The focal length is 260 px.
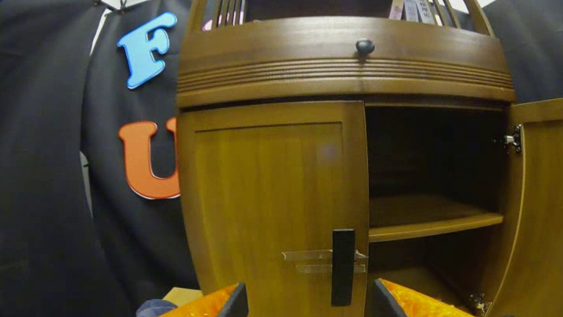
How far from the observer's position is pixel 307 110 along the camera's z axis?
1.035ft

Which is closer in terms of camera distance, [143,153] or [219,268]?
[219,268]

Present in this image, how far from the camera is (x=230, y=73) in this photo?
32.5 centimetres

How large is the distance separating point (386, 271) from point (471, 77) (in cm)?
61.7

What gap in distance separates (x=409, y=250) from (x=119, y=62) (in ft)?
4.11

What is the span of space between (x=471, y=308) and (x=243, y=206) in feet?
1.70

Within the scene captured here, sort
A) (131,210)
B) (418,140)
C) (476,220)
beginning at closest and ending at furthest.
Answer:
(476,220)
(418,140)
(131,210)

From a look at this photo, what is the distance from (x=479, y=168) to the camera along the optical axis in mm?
372

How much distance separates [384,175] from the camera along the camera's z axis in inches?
24.69

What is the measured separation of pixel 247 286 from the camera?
34.2 cm

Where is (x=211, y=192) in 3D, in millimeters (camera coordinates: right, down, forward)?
(-99, 53, 337)

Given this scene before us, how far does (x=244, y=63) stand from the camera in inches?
12.75

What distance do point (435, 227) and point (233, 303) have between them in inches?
12.14

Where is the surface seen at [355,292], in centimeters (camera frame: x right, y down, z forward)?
(10.6, 22.9, 31.5)

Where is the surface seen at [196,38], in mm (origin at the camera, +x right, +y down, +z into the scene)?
(-138, -213, 337)

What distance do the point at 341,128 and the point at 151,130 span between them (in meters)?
0.66

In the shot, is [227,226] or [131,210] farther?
[131,210]

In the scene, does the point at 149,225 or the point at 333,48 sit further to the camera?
the point at 149,225

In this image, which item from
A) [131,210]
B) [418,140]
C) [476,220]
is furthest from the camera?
[131,210]

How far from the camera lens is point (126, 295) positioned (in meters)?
0.67

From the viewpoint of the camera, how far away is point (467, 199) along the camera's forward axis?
412 millimetres

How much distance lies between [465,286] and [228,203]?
0.53 metres

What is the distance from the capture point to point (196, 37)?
1.107 feet
